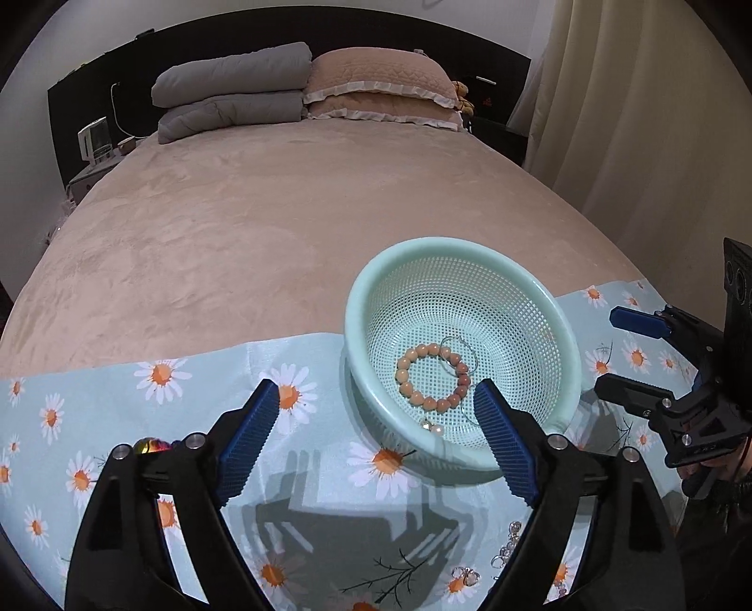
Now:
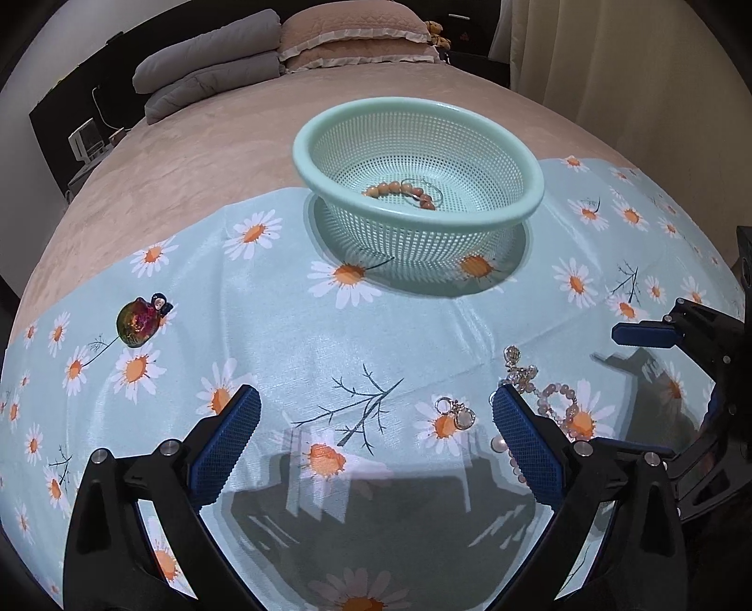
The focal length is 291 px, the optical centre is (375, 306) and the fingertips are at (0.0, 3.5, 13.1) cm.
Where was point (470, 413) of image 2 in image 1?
[476, 575]
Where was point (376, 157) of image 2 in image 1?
[414, 297]
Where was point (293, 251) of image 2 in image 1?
[331, 429]
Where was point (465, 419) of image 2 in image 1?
[472, 579]
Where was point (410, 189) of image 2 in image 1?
[448, 355]
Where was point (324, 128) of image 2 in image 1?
[374, 284]
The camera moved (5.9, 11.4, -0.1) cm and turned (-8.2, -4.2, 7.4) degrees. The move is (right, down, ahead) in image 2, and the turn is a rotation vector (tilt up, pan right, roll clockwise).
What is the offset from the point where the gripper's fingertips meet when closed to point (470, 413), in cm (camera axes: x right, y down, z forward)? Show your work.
Match in image 1: (476, 575)
Lens distortion: too large to triangulate
Depth by eye ≈ 16.7 cm
Right of the camera ≈ 6.0 cm
Down from the camera ≈ 6.7 cm
Offset = (right, down, depth) − fingertips = (6.0, 6.7, 16.7) − (0.0, 3.5, 13.1) = (6.0, 3.2, 3.6) cm
Between the fingers? no
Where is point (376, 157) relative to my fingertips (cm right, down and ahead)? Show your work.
Match in image 1: (414, 297)
Lens distortion: too large to triangulate
Depth by eye ≈ 29.6 cm
Right of the camera ≈ 0.1 cm
Down from the camera ≈ -16.7 cm
Offset = (right, down, depth) − fingertips = (0.1, -16.7, 29.6) − (0.0, 3.5, 13.1) = (0.1, -20.2, 16.5) cm
Between the fingers? no
